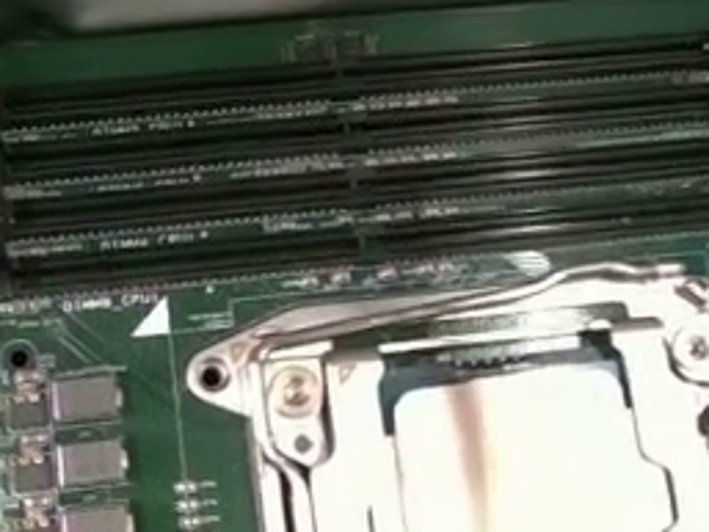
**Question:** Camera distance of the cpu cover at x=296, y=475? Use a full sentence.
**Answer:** The distance between the lens and the cpu cover at x=296, y=475 is 0.177 m.

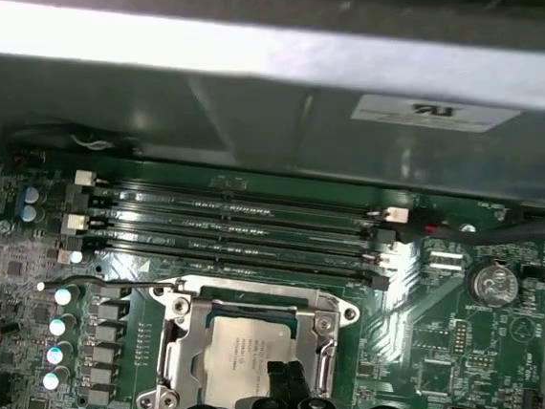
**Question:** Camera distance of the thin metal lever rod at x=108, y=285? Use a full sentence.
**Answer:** The distance between the lens and the thin metal lever rod at x=108, y=285 is 0.177 m.

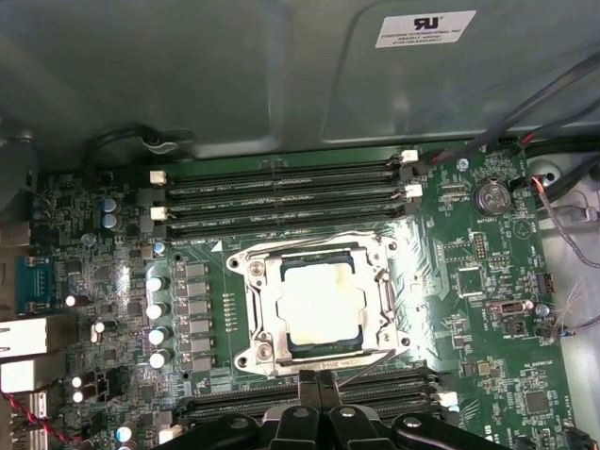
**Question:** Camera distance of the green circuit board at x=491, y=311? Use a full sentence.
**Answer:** The distance between the lens and the green circuit board at x=491, y=311 is 0.221 m.

